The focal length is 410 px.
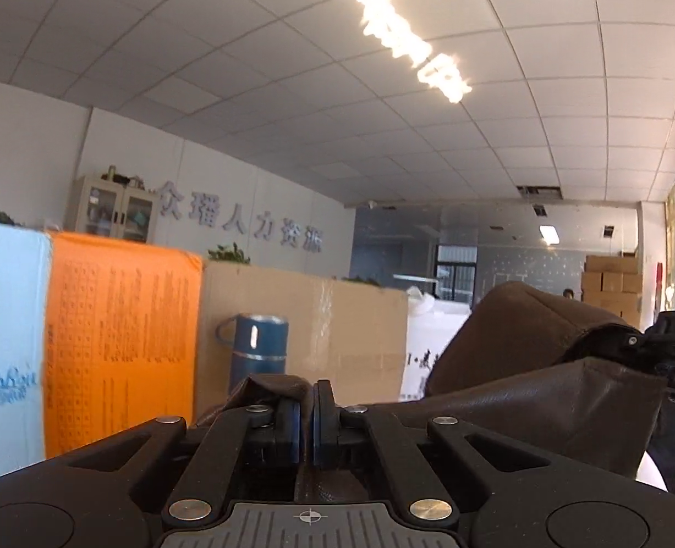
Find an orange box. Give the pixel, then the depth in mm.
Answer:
(121,335), 411 mm

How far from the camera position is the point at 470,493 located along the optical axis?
0.068 meters

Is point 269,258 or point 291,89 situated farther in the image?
point 269,258

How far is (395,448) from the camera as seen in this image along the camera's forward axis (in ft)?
0.261

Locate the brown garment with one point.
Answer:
(547, 396)

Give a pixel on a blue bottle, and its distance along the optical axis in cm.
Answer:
[259,352], 46.5 cm

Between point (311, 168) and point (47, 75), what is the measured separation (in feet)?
11.131

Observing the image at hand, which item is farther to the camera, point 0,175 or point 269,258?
point 269,258

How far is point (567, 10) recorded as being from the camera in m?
1.680

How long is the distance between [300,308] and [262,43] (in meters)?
2.589

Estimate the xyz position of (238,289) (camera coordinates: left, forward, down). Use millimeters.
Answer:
(130, 532, 20)

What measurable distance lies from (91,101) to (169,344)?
4008 millimetres

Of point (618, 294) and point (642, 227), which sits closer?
point (618, 294)

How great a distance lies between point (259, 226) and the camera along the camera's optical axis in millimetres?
5304

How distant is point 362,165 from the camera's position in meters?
4.939

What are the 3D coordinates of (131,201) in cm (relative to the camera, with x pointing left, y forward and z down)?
(198.1, 358.0, -72.1)

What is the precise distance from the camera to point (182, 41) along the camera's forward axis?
2.454 m

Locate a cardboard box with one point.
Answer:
(344, 330)

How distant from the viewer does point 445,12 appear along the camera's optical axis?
6.570 ft

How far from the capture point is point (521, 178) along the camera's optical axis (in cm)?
447.5

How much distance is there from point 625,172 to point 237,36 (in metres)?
3.994
